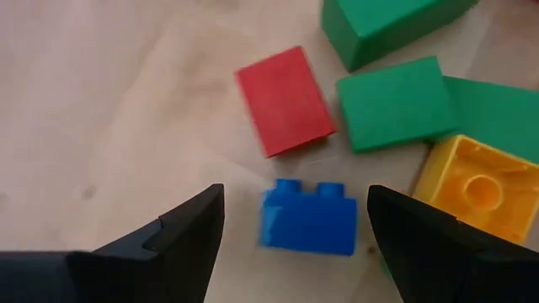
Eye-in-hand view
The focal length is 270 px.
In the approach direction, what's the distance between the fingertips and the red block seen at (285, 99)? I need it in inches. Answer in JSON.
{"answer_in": 0.5}
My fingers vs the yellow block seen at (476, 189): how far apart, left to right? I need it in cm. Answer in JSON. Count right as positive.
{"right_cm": 6.3}
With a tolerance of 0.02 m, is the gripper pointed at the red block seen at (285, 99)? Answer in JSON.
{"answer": false}
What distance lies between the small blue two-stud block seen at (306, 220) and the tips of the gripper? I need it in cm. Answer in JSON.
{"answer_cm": 1.8}
